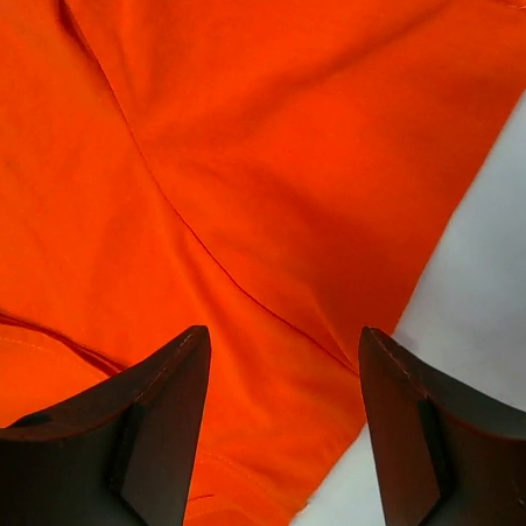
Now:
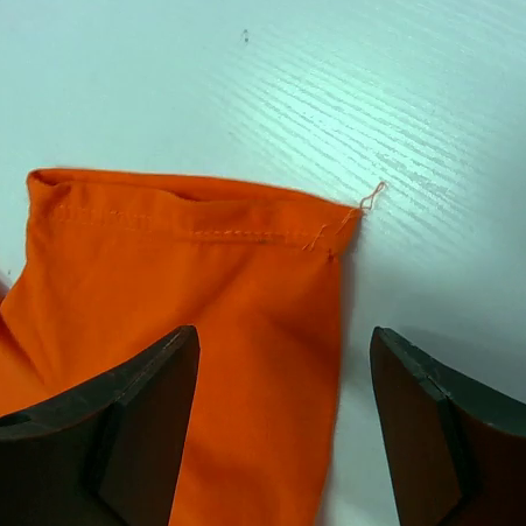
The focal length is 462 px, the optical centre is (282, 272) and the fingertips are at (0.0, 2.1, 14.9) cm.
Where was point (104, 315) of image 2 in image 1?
[226, 35]
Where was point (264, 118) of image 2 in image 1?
out of view
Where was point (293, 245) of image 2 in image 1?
[510, 1]
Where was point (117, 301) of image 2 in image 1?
[250, 21]
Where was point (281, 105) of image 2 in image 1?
out of view
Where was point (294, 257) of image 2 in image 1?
[505, 15]
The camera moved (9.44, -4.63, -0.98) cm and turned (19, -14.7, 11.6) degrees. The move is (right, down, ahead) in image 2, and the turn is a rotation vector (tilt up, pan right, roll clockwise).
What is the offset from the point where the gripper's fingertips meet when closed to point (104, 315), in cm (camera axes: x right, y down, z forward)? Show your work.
Same point in image 1: (226, 35)
Lens distortion: small
With the camera's turn undone = (226, 35) rotated by (-19, 14.7, -11.6) degrees = (318, 209)
Shift in x = 318 - 104 = 214 px
Pixels from centre = 318 - 282 = 36 px
Depth = (focal length * move right - pixels from centre * move ahead) / shift = (462 * 9.44 - 36 * (-0.98)) / 214 = (4361.28 - (-35.28)) / 214 = 4396.56 / 214 = 20.5 cm
Right of the camera = (x - centre x) * depth / focal length = (104 - 282) * 20.5 / 462 = -7.9 cm
Down from the camera = (y - centre y) * depth / focal length = (315 - 272) * 20.5 / 462 = 1.9 cm
Offset = (right, down, depth) - fingertips = (-7.9, 1.9, 20.5) - (0.0, 2.1, 14.9) = (-7.9, -0.2, 5.6) cm
Between the fingers? no
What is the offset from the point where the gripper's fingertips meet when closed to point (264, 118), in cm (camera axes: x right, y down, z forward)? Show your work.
Same point in image 1: out of view, so can't triangulate
Depth ~ 16.0 cm
Right of the camera = (x - centre x) * depth / focal length = (264 - 282) * 16.0 / 462 = -0.6 cm
Down from the camera = (y - centre y) * depth / focal length = (118 - 272) * 16.0 / 462 = -5.3 cm
Offset = (right, down, depth) - fingertips = (-0.6, -5.3, 16.0) - (0.0, 2.1, 14.9) = (-0.6, -7.4, 1.1) cm
Between the fingers? no
